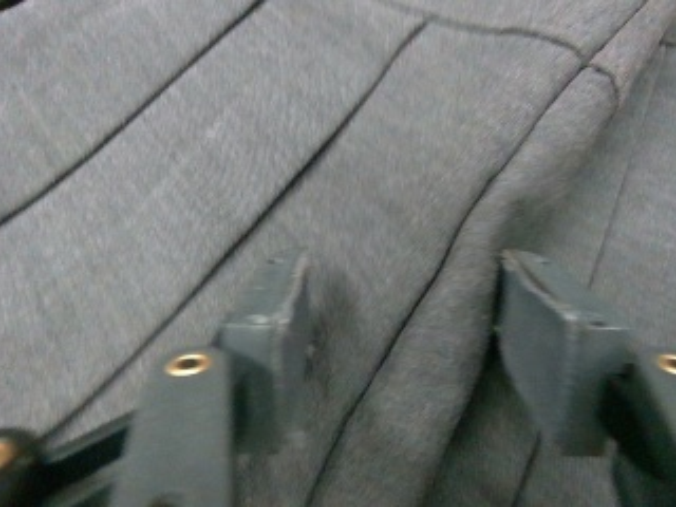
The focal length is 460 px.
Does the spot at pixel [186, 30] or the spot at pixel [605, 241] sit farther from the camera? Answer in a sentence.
Ranking the spot at pixel [186, 30] and the spot at pixel [605, 241] by depth, the farther comes out as the spot at pixel [186, 30].
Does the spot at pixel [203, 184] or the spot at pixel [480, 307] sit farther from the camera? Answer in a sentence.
Ranking the spot at pixel [203, 184] and the spot at pixel [480, 307] by depth, the farther comes out as the spot at pixel [203, 184].
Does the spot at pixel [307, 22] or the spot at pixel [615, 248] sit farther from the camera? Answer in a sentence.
Ranking the spot at pixel [307, 22] and the spot at pixel [615, 248] by depth, the farther comes out as the spot at pixel [307, 22].
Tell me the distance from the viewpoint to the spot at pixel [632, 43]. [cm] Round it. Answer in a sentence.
The distance from the camera to the spot at pixel [632, 43] is 12cm.
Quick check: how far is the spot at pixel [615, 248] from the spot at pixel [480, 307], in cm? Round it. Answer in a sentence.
The estimated distance from the spot at pixel [480, 307] to the spot at pixel [615, 248] is 5cm.
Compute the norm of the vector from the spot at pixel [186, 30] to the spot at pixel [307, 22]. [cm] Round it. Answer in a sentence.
The direct distance between the spot at pixel [186, 30] and the spot at pixel [307, 22] works out to 4cm.
